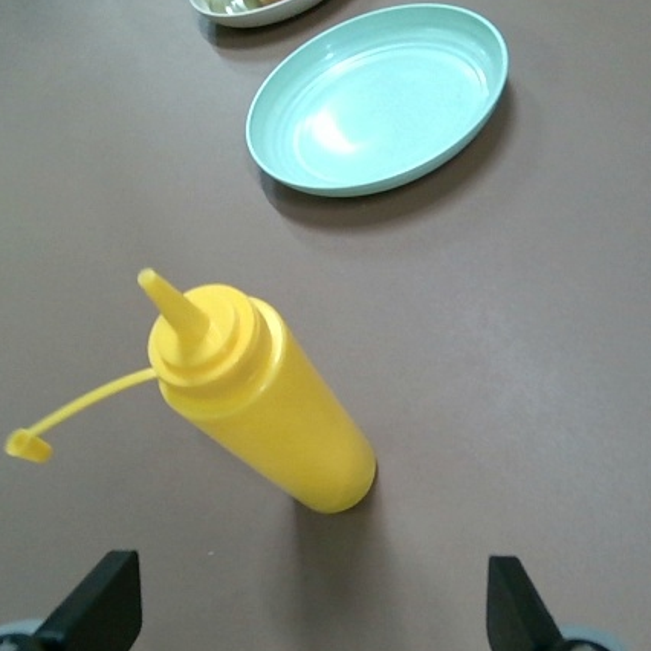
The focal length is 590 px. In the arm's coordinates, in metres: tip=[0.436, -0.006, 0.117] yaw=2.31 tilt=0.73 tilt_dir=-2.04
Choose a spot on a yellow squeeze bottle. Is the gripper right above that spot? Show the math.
Yellow squeeze bottle: at (229, 369)
Spot straight below the gripper: (418, 625)
Error right in the image ≈ -0.021 m
Error up in the image ≈ 0.054 m
Image right, in the arm's axes = (cos(yaw), sin(yaw)) = (cos(2.31), sin(2.31)) = (-0.674, 0.739)
Image up, in the arm's axes = (-sin(yaw), cos(yaw)) = (-0.739, -0.674)
Move = error right × image right + error up × image up = -0.021 × (-0.674, 0.739) + 0.054 × (-0.739, -0.674) = (-0.026, -0.052) m
Goal = tip + move = (0.436, -0.006) + (-0.026, -0.052) = (0.410, -0.058) m
Length of the move = √((-0.026)² + (-0.052)²) = 0.058 m
Lined up (within 0.02 m)? 0.058 ≥ 0.02, so no
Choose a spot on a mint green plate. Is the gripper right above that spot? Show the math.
Mint green plate: at (390, 90)
Spot straight below the gripper: (418, 625)
Error right in the image ≈ 0.006 m (measured in the arm's xy plane; from this camera angle, the point appears left of the landing spot)
Error up in the image ≈ 0.376 m
Image right, in the arm's axes = (cos(yaw), sin(yaw)) = (cos(2.31), sin(2.31)) = (-0.674, 0.739)
Image up, in the arm's axes = (-sin(yaw), cos(yaw)) = (-0.739, -0.674)
Move = error right × image right + error up × image up = 0.006 × (-0.674, 0.739) + 0.376 × (-0.739, -0.674) = (-0.282, -0.249) m
Goal = tip + move = (0.436, -0.006) + (-0.282, -0.249) = (0.154, -0.255) m
Length of the move = √((-0.282)² + (-0.249)²) = 0.376 m
Lined up (within 0.02 m)? 0.376 ≥ 0.02, so no
